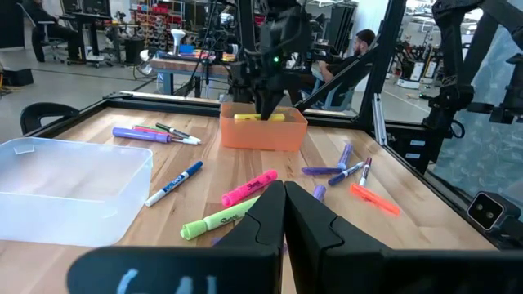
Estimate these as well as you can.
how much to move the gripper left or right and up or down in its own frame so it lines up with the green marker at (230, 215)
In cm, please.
left by 5.4 centimeters; down by 14.2 centimeters
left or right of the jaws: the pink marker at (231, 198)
left
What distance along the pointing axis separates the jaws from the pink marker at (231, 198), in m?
~0.231 meters
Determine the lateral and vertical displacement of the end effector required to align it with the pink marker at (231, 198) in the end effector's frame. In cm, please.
left by 5.6 centimeters; down by 13.8 centimeters
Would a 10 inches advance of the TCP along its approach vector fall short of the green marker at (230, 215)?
no
